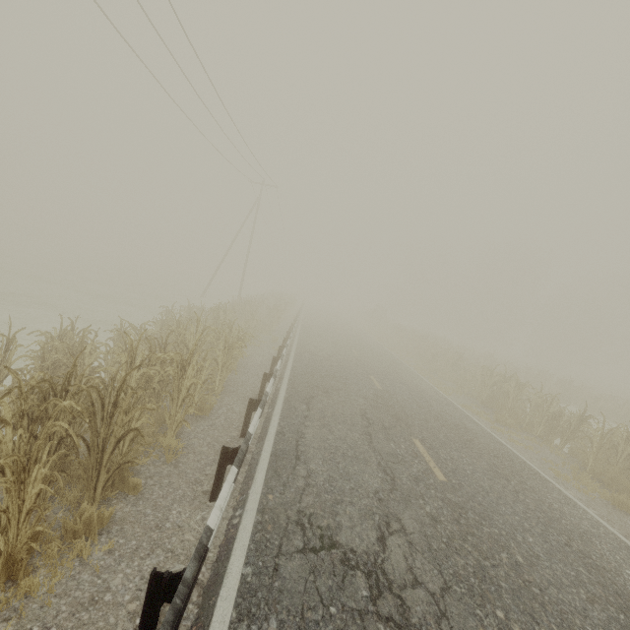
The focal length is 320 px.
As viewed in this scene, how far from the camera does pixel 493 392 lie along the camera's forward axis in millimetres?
15047

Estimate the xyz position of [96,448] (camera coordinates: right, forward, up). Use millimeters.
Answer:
(-2746, 3967, -1680)

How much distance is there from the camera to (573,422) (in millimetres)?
11359

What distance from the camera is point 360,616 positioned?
10.8ft

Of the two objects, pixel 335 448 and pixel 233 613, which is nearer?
pixel 233 613

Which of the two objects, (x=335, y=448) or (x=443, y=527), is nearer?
(x=443, y=527)

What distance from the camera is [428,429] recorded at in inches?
360

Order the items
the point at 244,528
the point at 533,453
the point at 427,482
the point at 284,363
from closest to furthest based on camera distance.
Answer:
the point at 244,528 < the point at 427,482 < the point at 533,453 < the point at 284,363

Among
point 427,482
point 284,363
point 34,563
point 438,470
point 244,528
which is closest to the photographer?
point 34,563

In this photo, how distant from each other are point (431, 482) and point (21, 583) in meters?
6.08

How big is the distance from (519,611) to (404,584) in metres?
1.42

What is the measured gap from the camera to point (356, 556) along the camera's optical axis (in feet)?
13.3

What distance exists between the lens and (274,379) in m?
8.09

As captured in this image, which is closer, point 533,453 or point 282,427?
point 282,427

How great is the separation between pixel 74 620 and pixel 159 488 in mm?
1838

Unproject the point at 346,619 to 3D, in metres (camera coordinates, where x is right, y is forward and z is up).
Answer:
(0.33, 3.23, -3.13)

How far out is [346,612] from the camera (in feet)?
10.8

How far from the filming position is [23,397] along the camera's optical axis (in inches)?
123
